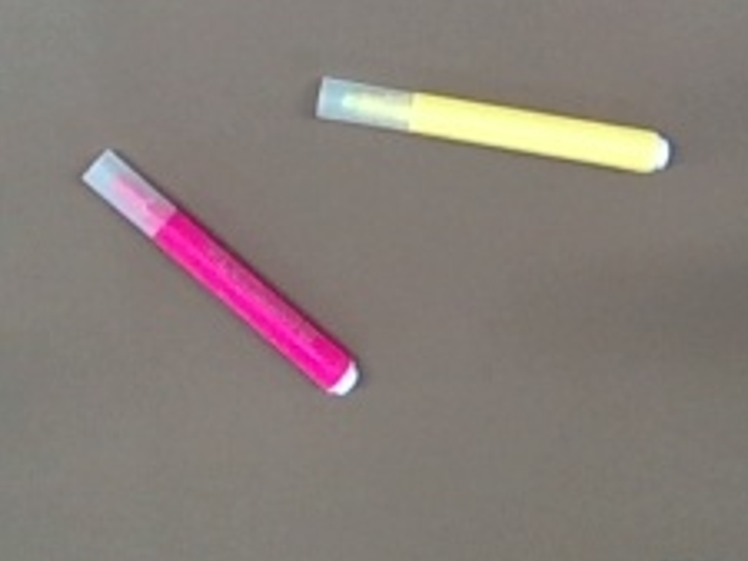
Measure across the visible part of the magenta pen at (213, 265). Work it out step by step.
Actual size ≈ 13.3 cm
Endpoints: (94, 161), (352, 386)
Apparent size = sqrt((352 - 94)^2 + (386 - 161)^2) = 342 px
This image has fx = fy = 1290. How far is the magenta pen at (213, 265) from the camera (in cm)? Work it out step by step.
Distance = focal length * actual size / apparent size = 1290 * 13.3 / 342 = 50.2 cm
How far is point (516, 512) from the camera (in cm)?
52.3
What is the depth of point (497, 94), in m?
0.487
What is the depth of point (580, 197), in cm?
49.5
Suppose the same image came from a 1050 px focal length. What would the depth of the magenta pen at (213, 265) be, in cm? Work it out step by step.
Distance = focal length * actual size / apparent size = 1050 * 13.3 / 342 = 40.8 cm
